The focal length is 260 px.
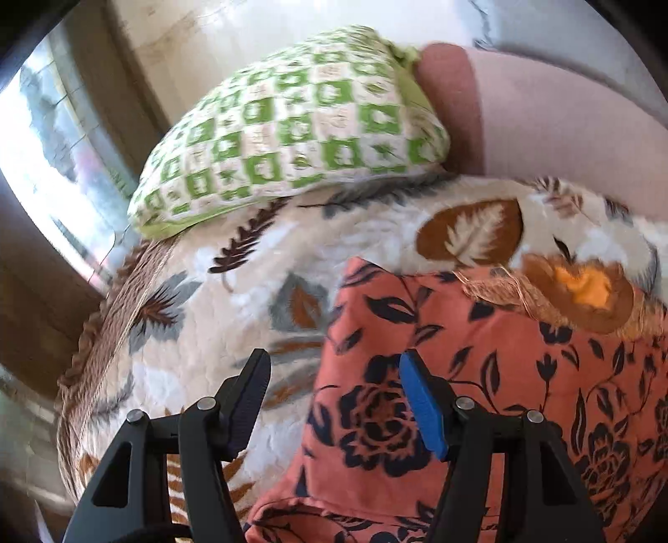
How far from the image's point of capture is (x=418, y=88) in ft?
0.909

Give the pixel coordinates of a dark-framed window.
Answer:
[54, 158]

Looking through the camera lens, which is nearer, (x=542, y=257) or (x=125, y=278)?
(x=542, y=257)

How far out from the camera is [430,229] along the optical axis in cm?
25.2

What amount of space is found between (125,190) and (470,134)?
940 mm

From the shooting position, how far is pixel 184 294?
295 millimetres

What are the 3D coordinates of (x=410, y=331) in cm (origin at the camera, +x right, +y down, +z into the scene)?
(5.2, 3.0, 16.6)

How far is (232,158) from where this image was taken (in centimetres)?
26.5

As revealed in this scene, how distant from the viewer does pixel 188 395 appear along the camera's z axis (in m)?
0.201

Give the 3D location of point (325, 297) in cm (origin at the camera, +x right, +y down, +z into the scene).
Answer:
(-0.7, 0.9, 23.4)

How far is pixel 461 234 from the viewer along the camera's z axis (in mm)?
240

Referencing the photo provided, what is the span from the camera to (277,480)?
0.144 m

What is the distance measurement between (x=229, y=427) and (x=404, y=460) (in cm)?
10.3

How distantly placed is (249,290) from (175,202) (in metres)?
0.187

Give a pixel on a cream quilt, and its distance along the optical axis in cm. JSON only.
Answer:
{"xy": [259, 292], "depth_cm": 25.6}

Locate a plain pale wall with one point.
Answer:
(259, 29)

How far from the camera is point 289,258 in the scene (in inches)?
10.62

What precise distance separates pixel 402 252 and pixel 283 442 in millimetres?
200

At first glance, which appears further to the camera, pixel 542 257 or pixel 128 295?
pixel 128 295

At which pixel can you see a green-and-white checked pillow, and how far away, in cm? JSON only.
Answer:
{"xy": [292, 125], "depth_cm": 24.2}

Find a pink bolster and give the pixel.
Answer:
(542, 138)

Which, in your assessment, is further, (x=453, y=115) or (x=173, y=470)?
(x=453, y=115)
